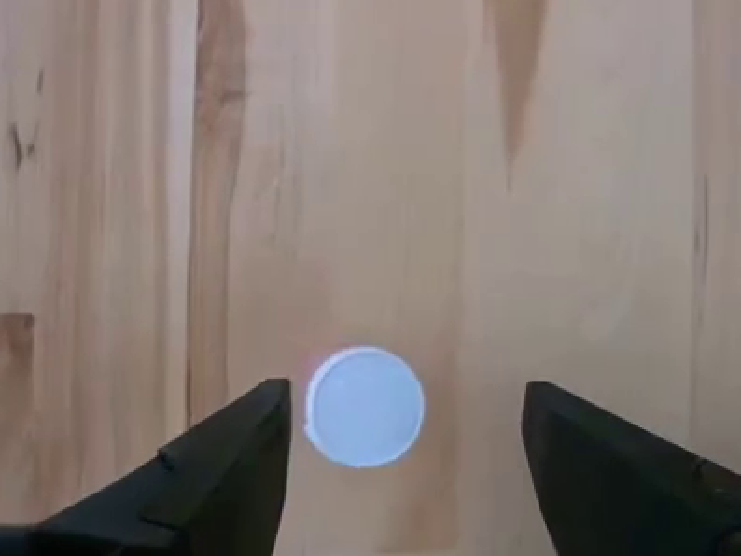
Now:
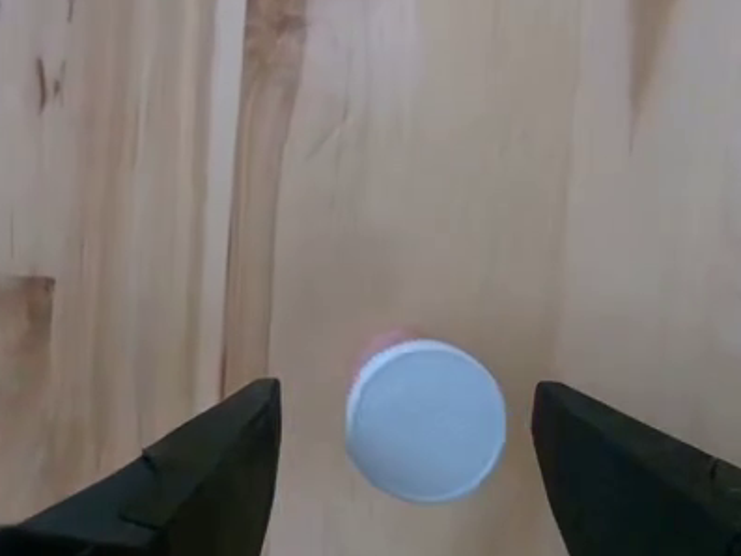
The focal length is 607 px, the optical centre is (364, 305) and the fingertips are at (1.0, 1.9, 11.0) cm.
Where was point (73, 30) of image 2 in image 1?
[43, 101]
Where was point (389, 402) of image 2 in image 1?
[339, 394]
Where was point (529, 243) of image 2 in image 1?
[435, 263]
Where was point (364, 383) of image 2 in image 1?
[317, 384]
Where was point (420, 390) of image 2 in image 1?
[360, 387]
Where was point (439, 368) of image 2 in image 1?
[374, 368]
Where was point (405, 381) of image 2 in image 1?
[349, 380]
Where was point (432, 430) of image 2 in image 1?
[371, 413]
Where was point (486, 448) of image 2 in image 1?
[409, 429]
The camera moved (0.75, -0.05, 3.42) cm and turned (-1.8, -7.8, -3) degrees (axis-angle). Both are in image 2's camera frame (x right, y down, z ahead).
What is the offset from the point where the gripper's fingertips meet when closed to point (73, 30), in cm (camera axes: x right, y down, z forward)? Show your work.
In image 1: (43, 101)
Lens distortion: small
Without the rotation = (43, 101) rotated by (1.8, 7.8, 3) degrees = (150, 78)
Shift in x = 150 - 73 = 77 px
Pixels from centre = 150 - 364 = -214 px
Depth = (focal length · move right - pixels from centre · move ahead) / shift = (607 · 0.75 - (-214) · 3.42) / 77 = (455.25 - (-731.88)) / 77 = 1187.13 / 77 = 15.4 cm
Right of the camera = (x - centre x) · depth / focal length = (73 - 364) · 15.4 / 607 = -7.4 cm
Down from the camera = (y - centre y) · depth / focal length = (30 - 305) · 15.4 / 607 = -7.0 cm
Offset = (right, down, depth) - fingertips = (-7.4, -7.0, 15.4) - (1.0, 1.9, 11.0) = (-8.4, -8.9, 4.4) cm
Between the fingers? no
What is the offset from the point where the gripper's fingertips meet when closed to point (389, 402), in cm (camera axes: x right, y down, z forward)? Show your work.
In image 1: (339, 394)
Lens distortion: small
Without the rotation = (339, 394) rotated by (1.8, 7.8, 3) degrees = (418, 376)
Shift in x = 418 - 389 = 29 px
Pixels from centre = 418 - 364 = 54 px
Depth = (focal length · move right - pixels from centre · move ahead) / shift = (607 · 0.75 - 54 · 3.42) / 29 = (455.25 - 184.68) / 29 = 270.57 / 29 = 9.3 cm
Right of the camera = (x - centre x) · depth / focal length = (389 - 364) · 9.3 / 607 = 0.4 cm
Down from the camera = (y - centre y) · depth / focal length = (402 - 305) · 9.3 / 607 = 1.5 cm
Offset = (right, down, depth) - fingertips = (0.4, 1.5, 9.3) - (1.0, 1.9, 11.0) = (-0.6, -0.4, -1.7) cm
Between the fingers? yes
